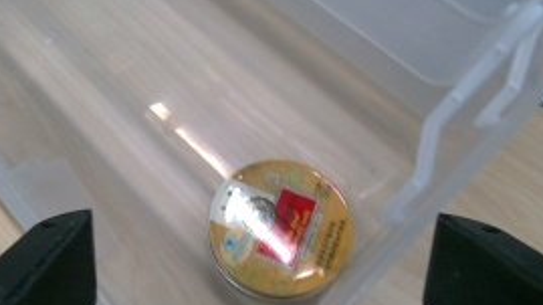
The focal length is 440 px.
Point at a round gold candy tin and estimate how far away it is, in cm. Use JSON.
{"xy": [281, 231], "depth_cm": 21.4}
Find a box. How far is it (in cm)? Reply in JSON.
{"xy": [87, 83], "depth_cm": 27.8}
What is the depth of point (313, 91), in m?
0.277
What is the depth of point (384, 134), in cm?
26.5
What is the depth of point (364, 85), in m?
0.279
